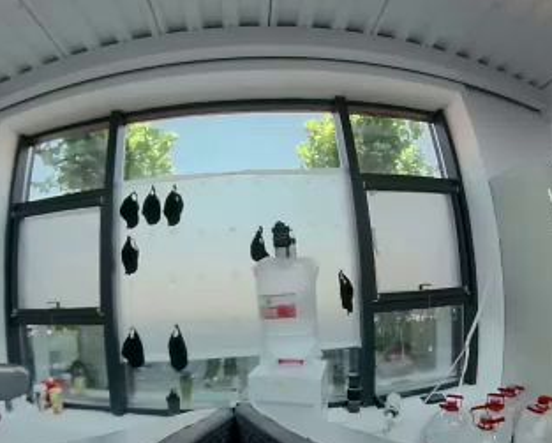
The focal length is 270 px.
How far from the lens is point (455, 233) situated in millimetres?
1928

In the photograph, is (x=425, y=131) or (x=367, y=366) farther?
(x=425, y=131)

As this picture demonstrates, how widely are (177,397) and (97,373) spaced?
0.644m

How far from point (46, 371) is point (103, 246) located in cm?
108.3

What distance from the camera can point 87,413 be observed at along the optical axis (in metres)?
1.194

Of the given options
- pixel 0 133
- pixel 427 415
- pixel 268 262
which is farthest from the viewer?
pixel 0 133

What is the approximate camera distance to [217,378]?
4.879 ft

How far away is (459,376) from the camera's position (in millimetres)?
1674

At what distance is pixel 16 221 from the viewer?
1514 mm

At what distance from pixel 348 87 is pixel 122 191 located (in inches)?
70.42

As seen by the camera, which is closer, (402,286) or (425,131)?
(402,286)

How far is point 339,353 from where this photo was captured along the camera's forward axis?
1.619 meters

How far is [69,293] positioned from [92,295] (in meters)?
0.191

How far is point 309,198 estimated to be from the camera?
6.145 feet

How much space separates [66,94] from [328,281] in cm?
228.1

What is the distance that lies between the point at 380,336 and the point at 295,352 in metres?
0.992

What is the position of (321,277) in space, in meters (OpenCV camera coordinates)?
(0.307, 0.364, 1.735)

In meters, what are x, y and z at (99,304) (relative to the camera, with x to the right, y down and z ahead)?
(-1.154, 0.510, 1.451)

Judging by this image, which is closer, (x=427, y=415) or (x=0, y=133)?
(x=427, y=415)

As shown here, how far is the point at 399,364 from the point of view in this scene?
1.667 meters

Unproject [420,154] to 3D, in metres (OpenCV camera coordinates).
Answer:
(1.176, -0.572, 2.130)

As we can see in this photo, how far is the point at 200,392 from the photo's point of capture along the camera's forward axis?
144.5 centimetres

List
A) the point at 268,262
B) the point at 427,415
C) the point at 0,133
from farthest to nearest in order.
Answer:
the point at 0,133
the point at 427,415
the point at 268,262
